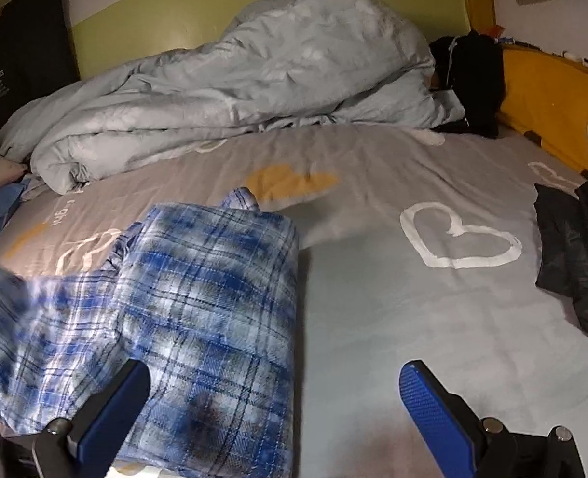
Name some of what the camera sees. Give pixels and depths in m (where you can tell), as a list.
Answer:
- green headboard (191,8)
- plaid shirt (220,317): 0.169 m
- pale blue duvet (230,86): 0.582 m
- dark garment (582,264)
- grey sheet (375,317): 0.211 m

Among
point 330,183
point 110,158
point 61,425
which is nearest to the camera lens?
point 61,425

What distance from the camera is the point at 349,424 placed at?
149 mm

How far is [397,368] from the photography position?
0.174 metres

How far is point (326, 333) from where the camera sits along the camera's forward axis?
8.15 inches

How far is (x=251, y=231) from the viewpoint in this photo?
0.756 feet

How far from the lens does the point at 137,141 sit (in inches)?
22.03

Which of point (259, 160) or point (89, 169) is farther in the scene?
point (89, 169)

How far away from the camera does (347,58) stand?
51.0 centimetres

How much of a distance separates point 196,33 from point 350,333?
99.7 cm

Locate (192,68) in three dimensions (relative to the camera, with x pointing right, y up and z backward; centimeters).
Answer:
(-23.3, 41.9, -59.7)

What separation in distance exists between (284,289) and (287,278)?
12 millimetres

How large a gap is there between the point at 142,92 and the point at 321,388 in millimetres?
759

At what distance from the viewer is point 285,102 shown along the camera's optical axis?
548mm

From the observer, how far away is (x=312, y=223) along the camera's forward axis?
12.82 inches

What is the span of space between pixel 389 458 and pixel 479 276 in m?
0.173

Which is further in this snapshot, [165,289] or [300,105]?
[300,105]

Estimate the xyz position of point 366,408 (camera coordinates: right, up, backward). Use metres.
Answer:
(0.046, -0.102, -0.156)
